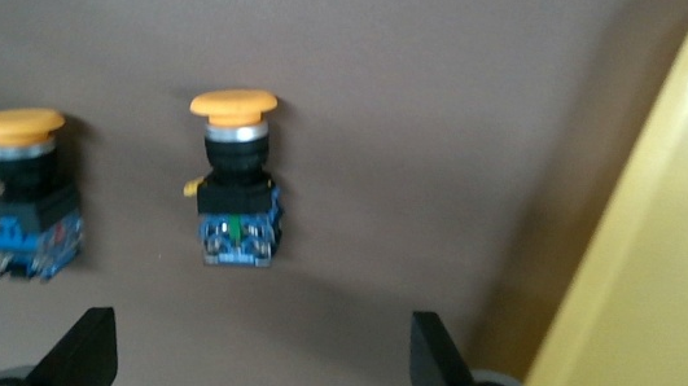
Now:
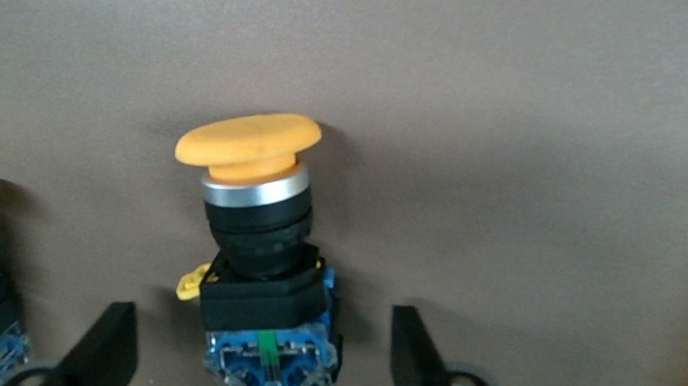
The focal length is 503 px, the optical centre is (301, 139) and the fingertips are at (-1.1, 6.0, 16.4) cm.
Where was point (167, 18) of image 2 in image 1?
[191, 24]
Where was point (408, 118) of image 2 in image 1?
[334, 100]
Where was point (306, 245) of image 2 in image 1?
[263, 169]
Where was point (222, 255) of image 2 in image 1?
[212, 173]
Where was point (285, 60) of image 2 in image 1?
[262, 57]
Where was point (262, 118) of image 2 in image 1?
[243, 91]
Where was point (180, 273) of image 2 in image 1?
[186, 180]
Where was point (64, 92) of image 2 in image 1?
[120, 65]
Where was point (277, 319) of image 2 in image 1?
[241, 210]
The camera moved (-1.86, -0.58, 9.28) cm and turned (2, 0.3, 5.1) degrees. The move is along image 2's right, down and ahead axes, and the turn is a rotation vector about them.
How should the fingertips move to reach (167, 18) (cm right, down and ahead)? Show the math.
Match in image 1: (191, 24)
Lens distortion: small
Corrected for the turn = (191, 24) rotated by (-2, -0.3, -5.1) degrees = (180, 52)
Disparity in y = 52 - 18 = 34 px
Pixels from centre = 52 - 139 = -87 px
Depth = (focal length × move down - pixels from centre × move ahead) / disparity = (503 × (-0.58) - (-87) × 9.28) / 34 = (-291.74 - (-807.36)) / 34 = 515.62 / 34 = 15.2 cm
Right of the camera = (x - centre x) × depth / focal length = (167 - 301) × 15.2 / 503 = -4.0 cm
Down from the camera = (y - centre y) × depth / focal length = (18 - 139) × 15.2 / 503 = -3.7 cm
From the fingertips = (right, down, depth) - fingertips = (-4.0, -3.7, 15.2) - (-1.1, 6.0, 16.4) = (-2.9, -9.7, -1.2) cm
Would closing now pinch that exact spot? no
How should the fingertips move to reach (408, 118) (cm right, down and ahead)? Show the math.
Match in image 1: (334, 100)
Lens distortion: small
Corrected for the turn = (334, 100) rotated by (-2, -0.3, -5.1) degrees = (328, 115)
Disparity in x = 328 - 408 = -80 px
Pixels from centre = 328 - 301 = 27 px
Depth = (focal length × move right - pixels from centre × move ahead) / disparity = (503 × (-1.86) - 27 × 9.28) / (-80) = (-935.58 - 250.56) / (-80) = -1186.14 / (-80) = 14.8 cm
Right of the camera = (x - centre x) × depth / focal length = (408 - 301) × 14.8 / 503 = 3.1 cm
Down from the camera = (y - centre y) × depth / focal length = (118 - 139) × 14.8 / 503 = -0.6 cm
From the fingertips = (right, down, depth) - fingertips = (3.1, -0.6, 14.8) - (-1.1, 6.0, 16.4) = (4.2, -6.6, -1.6) cm
Would closing now pinch that exact spot? no
